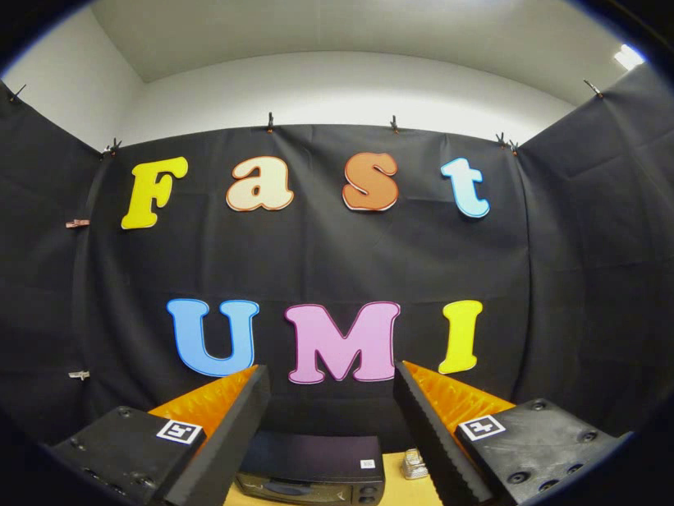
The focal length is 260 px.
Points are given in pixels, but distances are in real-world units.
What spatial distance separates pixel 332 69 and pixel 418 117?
1.692 ft

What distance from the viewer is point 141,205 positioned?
74.0 cm

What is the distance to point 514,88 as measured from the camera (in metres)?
1.020

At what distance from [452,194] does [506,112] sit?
31.72 inches

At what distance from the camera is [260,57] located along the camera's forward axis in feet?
3.241

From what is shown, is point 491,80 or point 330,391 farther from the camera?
point 491,80

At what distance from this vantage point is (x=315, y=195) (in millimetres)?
781

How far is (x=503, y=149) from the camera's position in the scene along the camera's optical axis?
877mm

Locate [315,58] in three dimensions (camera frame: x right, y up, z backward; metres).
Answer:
(-0.106, 1.137, -0.987)

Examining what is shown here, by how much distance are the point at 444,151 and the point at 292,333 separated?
87.3cm

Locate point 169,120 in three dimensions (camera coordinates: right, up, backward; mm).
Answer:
(-786, 707, -894)

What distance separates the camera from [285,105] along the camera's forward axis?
2.984 feet

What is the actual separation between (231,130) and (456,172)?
0.831 metres

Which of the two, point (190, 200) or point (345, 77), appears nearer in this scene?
point (190, 200)

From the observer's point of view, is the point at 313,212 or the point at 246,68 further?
the point at 246,68

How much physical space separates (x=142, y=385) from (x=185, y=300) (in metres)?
0.490

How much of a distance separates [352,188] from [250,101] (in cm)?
67.9

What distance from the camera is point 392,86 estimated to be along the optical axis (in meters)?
0.956

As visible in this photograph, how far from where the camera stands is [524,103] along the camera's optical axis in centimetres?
99.8

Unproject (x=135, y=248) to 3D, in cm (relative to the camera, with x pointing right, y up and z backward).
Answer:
(-71.4, 1.2, -73.8)

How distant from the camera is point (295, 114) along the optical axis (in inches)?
35.35
